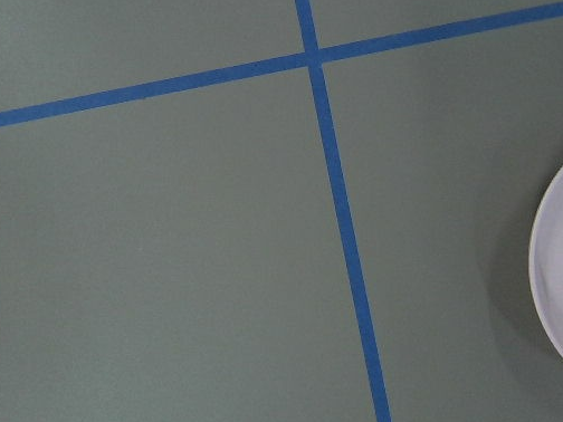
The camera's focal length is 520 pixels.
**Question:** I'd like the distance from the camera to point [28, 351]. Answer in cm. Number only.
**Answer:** 37.4

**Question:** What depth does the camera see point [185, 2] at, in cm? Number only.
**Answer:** 36.2

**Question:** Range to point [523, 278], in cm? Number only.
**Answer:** 36.6

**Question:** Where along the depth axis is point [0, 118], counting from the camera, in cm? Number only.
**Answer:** 36.7

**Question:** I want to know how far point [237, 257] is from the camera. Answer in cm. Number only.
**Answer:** 36.9

